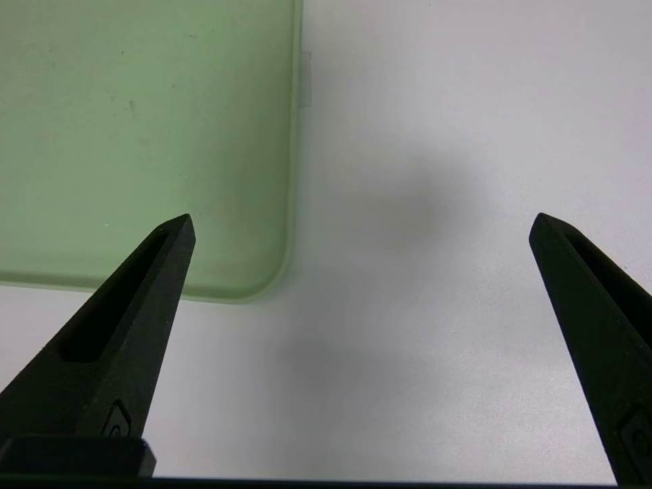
Estimate how far from the lens the surface at column 521, row 182 is. No need to be exact.
Answer: 0.22 m
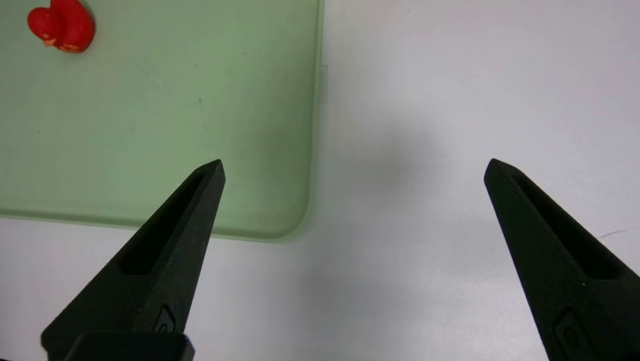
Estimate how far from the lens the surface at column 303, row 290 is. No need to be exact.
Answer: 0.27 m
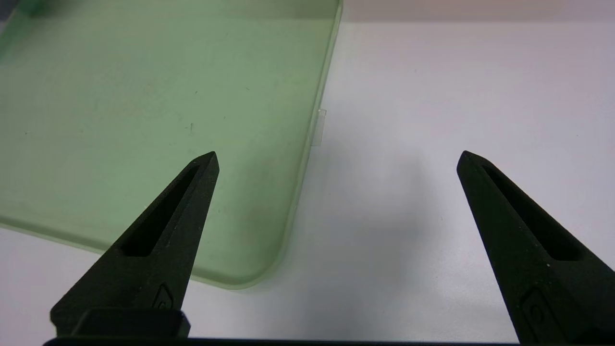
Estimate how far from the lens the surface at column 484, row 182 is. No need to be exact.
Answer: 0.10 m
